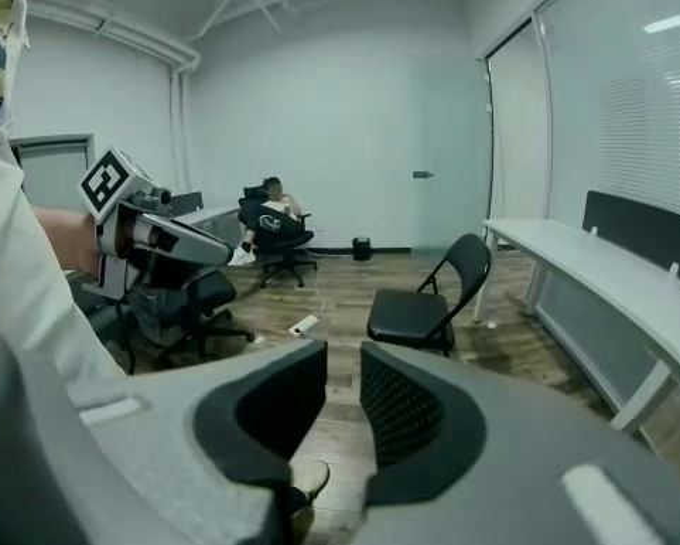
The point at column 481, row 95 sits 154.9cm from the camera.
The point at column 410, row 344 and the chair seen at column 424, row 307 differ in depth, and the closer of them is the point at column 410, row 344.
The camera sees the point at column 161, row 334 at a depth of 97.8cm.
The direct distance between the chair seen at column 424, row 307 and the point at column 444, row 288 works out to 102.2cm.
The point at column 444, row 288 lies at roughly 193.8cm from the camera.
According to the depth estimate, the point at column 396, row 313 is 106.2cm from the camera.
